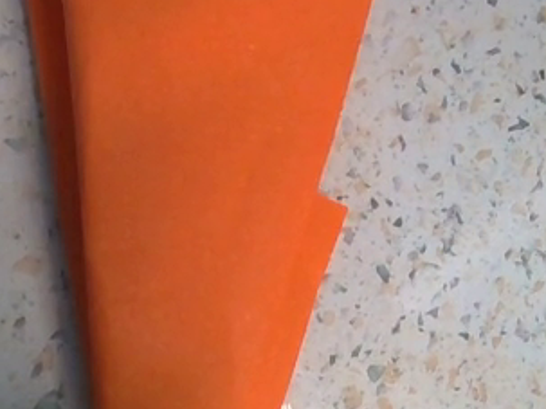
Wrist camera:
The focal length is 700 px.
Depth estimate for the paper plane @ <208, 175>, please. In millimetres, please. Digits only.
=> 94
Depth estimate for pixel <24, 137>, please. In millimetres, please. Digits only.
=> 86
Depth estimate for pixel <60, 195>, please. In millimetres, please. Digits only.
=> 87
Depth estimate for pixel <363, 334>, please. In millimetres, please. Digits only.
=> 113
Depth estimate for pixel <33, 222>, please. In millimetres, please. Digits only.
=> 86
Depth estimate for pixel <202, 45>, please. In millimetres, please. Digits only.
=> 96
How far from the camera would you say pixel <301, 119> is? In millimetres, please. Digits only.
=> 105
